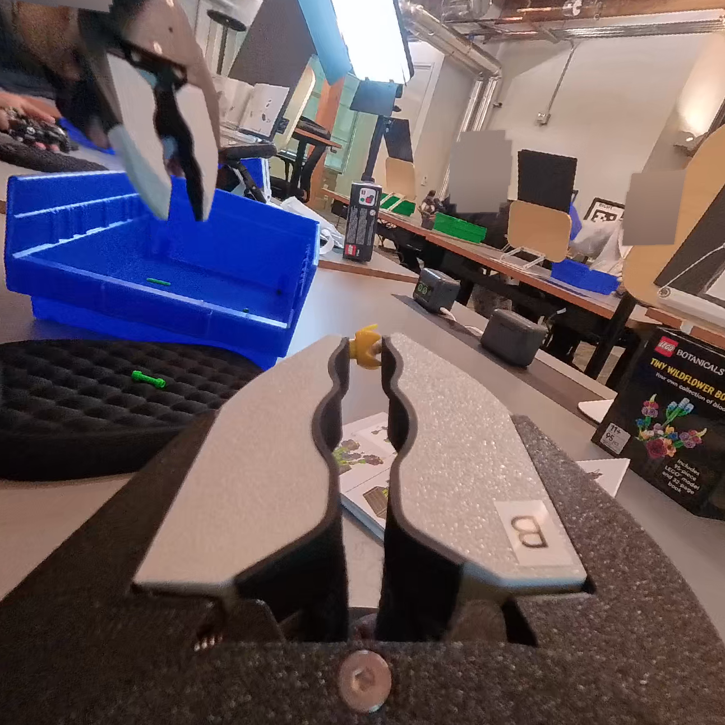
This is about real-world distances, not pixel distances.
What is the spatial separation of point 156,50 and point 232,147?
0.67 m

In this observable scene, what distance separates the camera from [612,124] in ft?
15.22

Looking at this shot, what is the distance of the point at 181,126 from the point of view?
314mm

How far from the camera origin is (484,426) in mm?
92

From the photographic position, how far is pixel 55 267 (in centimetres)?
32.8

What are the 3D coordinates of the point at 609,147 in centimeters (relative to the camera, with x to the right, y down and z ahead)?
(255.0, -221.1, 465.1)

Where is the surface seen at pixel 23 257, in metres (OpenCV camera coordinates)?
(-0.240, -0.073, 0.327)

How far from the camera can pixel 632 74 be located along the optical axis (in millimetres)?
4483

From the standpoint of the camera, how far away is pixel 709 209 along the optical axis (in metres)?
0.51

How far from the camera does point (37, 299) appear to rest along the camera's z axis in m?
0.34

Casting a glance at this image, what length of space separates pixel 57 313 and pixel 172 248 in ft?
0.86

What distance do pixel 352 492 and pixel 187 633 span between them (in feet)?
0.71

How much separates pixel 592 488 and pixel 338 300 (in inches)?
24.02

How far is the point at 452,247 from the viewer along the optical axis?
2.29m

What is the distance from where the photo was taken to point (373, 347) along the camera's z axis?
0.14 metres

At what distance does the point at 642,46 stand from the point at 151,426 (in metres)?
5.93

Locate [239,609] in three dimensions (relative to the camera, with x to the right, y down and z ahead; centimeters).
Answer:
(-1.6, 3.3, 6.0)
